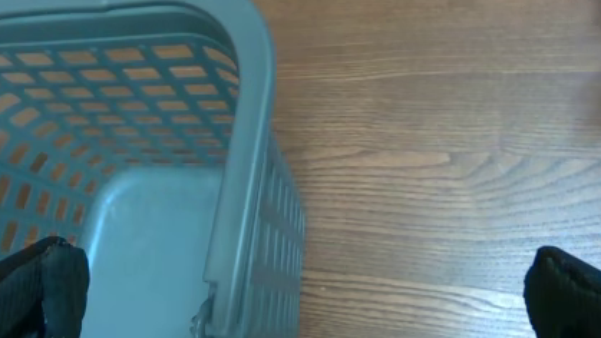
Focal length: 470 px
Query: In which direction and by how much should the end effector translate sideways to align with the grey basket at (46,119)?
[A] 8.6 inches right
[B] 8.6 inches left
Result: [B]
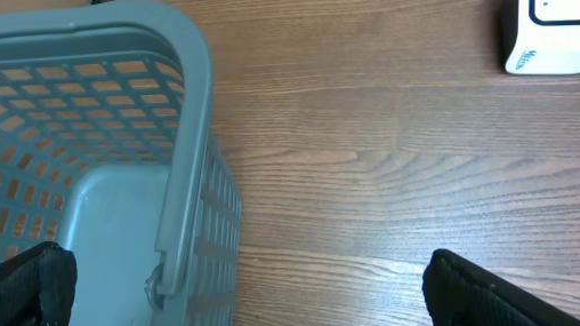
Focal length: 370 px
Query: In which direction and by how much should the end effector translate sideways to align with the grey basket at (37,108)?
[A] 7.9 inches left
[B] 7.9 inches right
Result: [A]
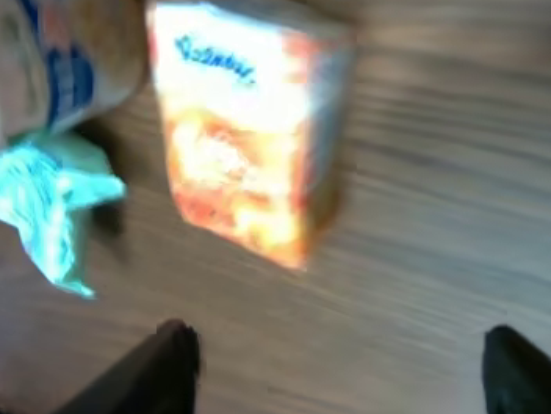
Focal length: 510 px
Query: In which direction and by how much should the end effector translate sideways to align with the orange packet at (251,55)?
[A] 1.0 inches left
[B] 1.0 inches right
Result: [A]
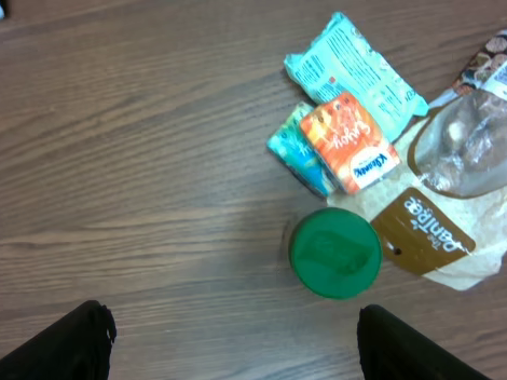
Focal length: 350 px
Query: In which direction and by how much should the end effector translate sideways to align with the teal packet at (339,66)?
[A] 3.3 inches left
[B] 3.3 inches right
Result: [B]
